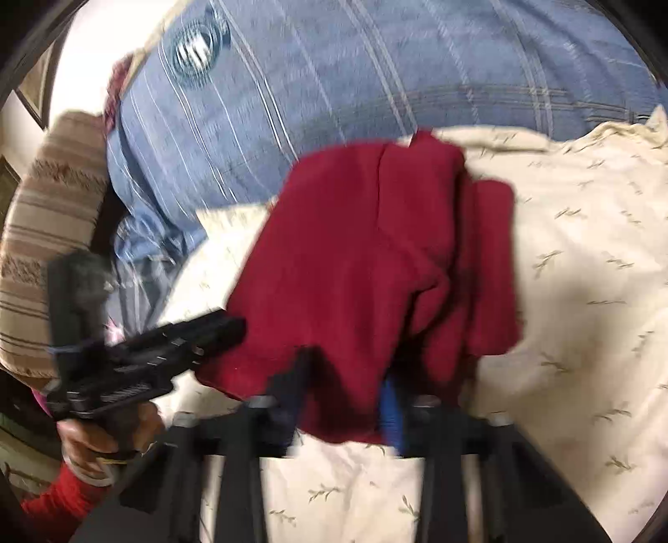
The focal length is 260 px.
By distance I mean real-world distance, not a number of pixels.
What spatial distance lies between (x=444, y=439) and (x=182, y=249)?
653mm

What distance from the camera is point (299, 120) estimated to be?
0.894 ft

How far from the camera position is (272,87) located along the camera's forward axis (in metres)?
0.252

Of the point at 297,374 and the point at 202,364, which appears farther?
the point at 202,364

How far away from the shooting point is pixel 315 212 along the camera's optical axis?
0.188 m

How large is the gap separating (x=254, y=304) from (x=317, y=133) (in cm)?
23.0

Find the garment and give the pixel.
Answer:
(355, 259)

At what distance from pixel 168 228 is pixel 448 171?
23.54 inches

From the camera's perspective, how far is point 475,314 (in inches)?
4.93

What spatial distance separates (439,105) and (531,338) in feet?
0.772

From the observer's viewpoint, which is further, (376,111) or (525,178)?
(376,111)

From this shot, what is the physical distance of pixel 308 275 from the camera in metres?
0.160

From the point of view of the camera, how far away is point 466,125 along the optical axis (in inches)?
8.17

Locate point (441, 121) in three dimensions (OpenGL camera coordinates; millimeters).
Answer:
(109, 173, -216)

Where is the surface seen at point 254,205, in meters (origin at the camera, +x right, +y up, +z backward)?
(-0.139, 0.132, -0.397)

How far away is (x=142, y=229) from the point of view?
509mm

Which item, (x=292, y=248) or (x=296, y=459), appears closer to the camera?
(x=296, y=459)

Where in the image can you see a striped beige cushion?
(45, 233)

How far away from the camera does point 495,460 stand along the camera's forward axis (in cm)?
5.3
